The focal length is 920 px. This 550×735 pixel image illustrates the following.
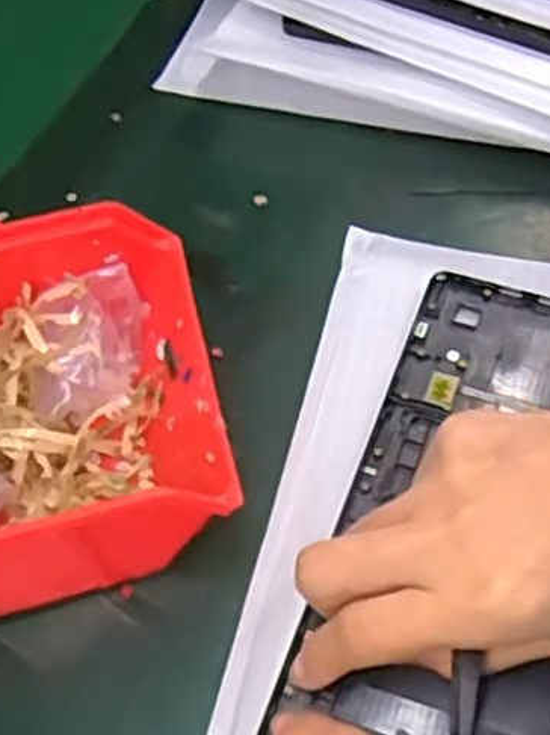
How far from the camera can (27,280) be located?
0.356m

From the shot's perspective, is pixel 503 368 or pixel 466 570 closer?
pixel 466 570

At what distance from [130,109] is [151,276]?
0.135 metres

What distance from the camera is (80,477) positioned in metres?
0.345

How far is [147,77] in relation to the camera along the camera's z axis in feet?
1.543

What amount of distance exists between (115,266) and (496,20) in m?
0.212

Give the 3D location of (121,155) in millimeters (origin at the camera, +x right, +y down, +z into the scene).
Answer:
(-71, -99, 439)

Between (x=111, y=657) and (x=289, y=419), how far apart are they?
0.104m

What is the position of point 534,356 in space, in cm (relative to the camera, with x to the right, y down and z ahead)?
(10.3, -0.4, 35.7)

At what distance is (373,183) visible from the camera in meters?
0.423

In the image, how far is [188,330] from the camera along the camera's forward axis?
341 mm

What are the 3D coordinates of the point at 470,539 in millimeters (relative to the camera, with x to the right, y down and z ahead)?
(55, 48, 256)

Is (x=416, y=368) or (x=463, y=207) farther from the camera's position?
(x=463, y=207)

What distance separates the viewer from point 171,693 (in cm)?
31.1

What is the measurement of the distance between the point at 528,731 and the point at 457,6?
31.6 cm

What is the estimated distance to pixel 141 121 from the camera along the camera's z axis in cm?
45.3

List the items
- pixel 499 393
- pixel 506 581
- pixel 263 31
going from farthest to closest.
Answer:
pixel 263 31
pixel 499 393
pixel 506 581

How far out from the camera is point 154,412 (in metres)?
0.353

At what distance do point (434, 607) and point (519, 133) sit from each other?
0.232 metres

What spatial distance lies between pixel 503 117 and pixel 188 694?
0.269 m

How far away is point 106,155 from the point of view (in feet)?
1.444

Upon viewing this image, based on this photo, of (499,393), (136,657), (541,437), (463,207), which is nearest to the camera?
(541,437)

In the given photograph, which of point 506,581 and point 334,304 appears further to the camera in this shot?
point 334,304
